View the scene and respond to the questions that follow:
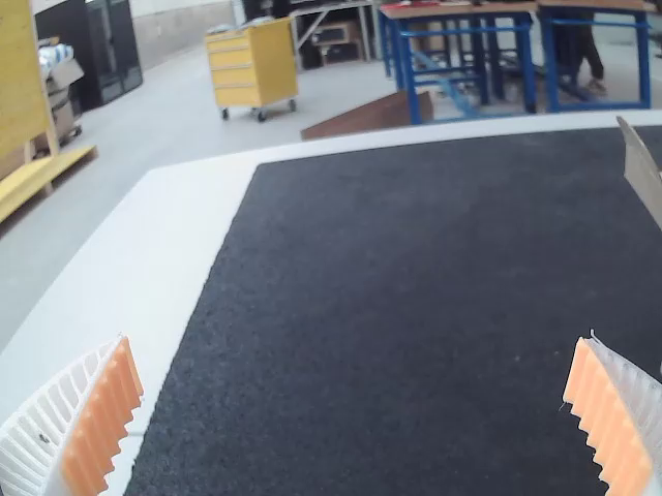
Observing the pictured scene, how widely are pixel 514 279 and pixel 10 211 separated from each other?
154.01 inches

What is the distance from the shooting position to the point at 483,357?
1.396 ft

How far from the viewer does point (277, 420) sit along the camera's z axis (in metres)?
0.394

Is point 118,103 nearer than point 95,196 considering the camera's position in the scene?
No

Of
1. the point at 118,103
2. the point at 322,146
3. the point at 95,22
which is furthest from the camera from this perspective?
the point at 118,103

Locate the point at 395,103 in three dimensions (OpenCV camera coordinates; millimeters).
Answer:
(219, -875, 3137)

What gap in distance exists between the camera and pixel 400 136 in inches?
39.11

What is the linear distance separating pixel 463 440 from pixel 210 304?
1.010 ft

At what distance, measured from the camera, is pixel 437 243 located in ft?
1.998

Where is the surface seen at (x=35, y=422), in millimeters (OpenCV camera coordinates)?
(-63, 32, 91)

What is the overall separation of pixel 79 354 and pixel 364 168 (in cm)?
51.9

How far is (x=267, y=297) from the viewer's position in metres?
0.557

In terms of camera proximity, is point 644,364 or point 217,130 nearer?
point 644,364

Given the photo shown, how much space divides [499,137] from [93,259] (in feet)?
2.212

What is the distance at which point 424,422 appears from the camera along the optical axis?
37.3 centimetres

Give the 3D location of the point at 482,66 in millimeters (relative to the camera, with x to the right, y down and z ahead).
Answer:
(991, -1514, 4193)

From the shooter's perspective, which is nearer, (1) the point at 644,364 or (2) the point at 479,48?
(1) the point at 644,364

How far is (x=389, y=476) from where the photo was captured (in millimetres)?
332

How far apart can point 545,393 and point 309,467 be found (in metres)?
0.172

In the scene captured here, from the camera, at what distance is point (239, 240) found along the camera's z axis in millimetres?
689

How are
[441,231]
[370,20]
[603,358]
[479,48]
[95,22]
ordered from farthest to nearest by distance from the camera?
[370,20]
[95,22]
[479,48]
[441,231]
[603,358]

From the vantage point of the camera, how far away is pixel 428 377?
0.416 m

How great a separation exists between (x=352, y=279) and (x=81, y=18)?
7160 mm
